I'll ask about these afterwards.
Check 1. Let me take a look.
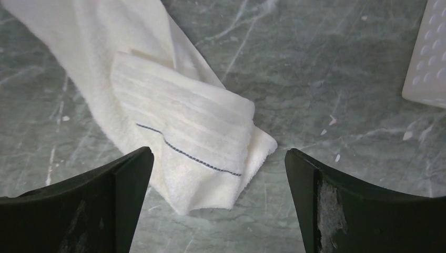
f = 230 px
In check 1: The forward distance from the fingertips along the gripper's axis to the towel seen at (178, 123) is 6.1 centimeters.
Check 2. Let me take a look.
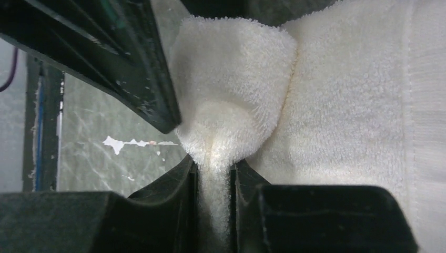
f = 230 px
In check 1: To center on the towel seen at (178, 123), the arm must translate left.
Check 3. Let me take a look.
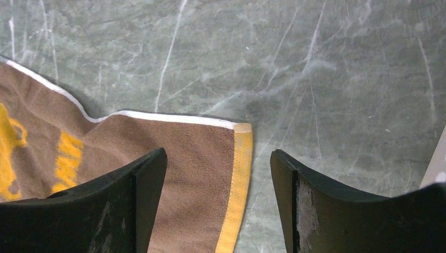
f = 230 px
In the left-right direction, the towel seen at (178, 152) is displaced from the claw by 4.0 centimeters to the left.
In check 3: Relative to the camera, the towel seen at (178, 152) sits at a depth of 21.5 centimeters.
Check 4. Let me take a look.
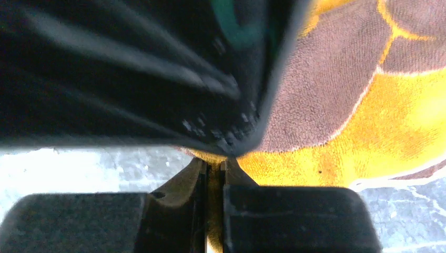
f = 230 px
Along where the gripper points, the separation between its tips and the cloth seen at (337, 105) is 2.4 centimeters.
